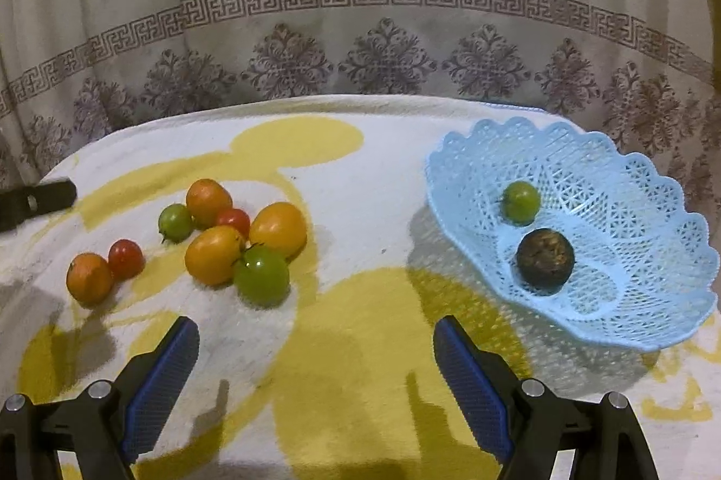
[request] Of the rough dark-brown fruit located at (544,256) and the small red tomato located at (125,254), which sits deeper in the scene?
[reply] the small red tomato
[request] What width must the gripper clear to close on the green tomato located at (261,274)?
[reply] 3.2 cm
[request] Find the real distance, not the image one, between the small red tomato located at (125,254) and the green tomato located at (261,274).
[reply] 11.5 cm
